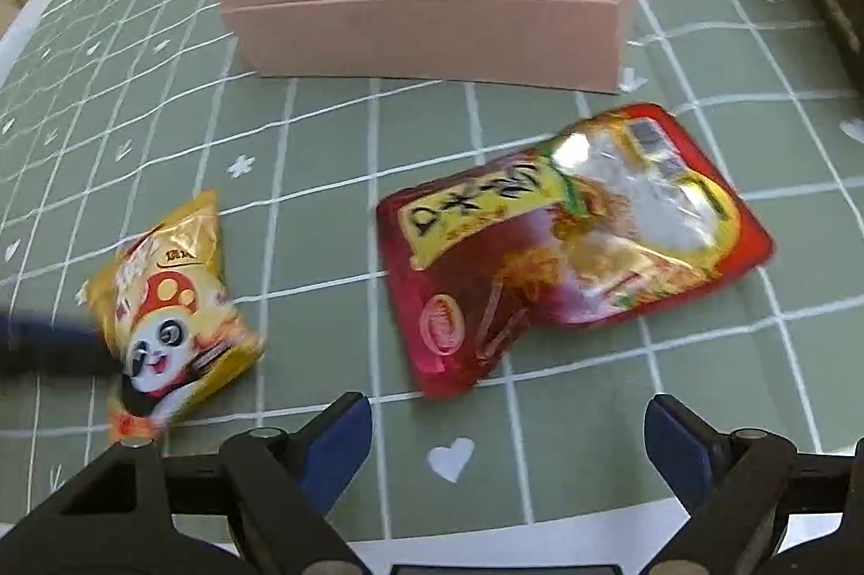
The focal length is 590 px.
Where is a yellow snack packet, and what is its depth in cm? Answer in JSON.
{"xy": [171, 307], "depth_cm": 18.5}
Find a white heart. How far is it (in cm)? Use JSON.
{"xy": [450, 457], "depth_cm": 17.5}
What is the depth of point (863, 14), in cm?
19.0
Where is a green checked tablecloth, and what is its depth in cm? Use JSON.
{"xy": [851, 237], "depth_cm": 18.4}
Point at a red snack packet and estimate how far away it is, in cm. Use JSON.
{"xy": [568, 246], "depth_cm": 17.8}
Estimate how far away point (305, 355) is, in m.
0.20
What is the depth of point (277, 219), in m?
0.23
